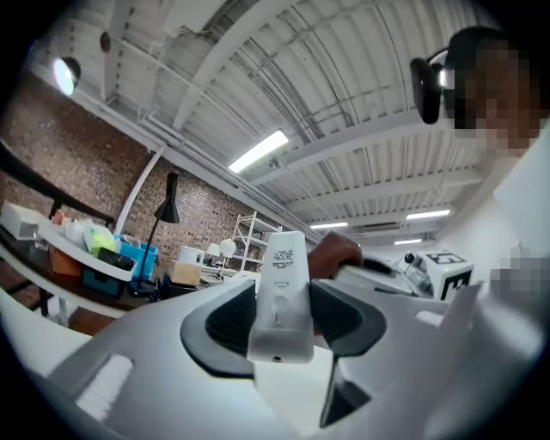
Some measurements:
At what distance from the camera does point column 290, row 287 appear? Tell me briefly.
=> Estimated at 0.3 feet.
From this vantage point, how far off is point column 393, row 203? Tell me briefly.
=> 9.8 feet or so.
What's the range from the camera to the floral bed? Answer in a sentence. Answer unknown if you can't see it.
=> unknown
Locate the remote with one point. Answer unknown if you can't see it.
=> column 283, row 289
